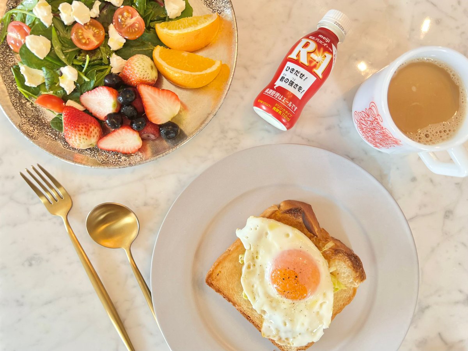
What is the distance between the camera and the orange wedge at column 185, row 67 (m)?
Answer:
Approximately 0.370m.
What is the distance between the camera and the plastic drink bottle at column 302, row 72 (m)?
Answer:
Approximately 0.354m.
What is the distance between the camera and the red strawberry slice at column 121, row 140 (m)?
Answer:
Approximately 0.369m.
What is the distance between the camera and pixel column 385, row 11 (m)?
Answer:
Approximately 0.399m.
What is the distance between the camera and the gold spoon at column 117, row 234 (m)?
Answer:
Approximately 0.388m.
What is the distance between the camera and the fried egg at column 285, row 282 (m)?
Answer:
Approximately 0.356m.
